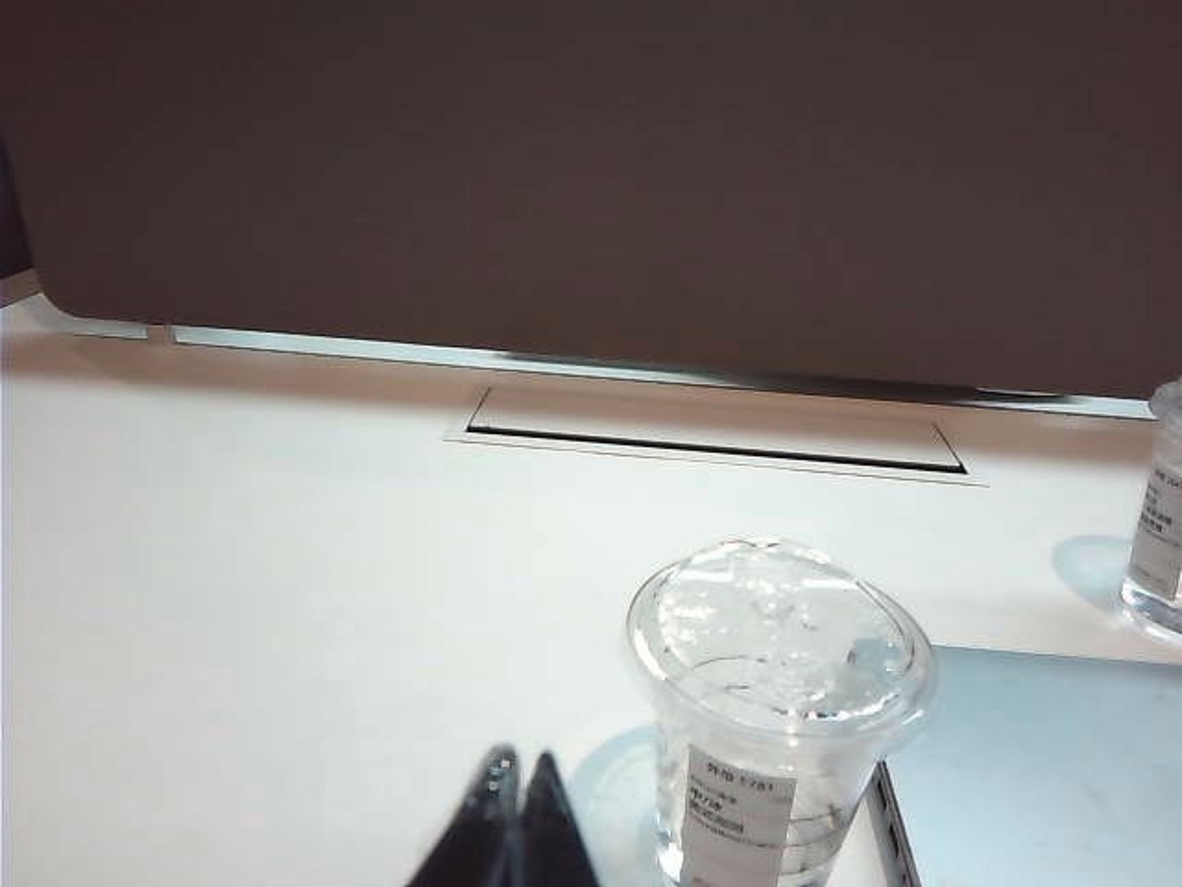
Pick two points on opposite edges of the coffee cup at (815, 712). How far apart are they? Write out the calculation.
Physical size ≈ 7.5 cm
Edges: (656, 712), (924, 712)
Size in pixels = 924 - 656 = 268 px
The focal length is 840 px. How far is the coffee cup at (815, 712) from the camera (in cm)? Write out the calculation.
Depth = focal length · physical size / size in pixels = 840 · 7.5 / 268 = 23.5 cm
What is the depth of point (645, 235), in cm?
68.1
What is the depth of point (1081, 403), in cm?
75.1
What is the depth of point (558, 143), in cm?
64.9
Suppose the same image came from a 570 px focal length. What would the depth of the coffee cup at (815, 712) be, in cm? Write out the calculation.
Depth = focal length · physical size / size in pixels = 570 · 7.5 / 268 = 16.0 cm
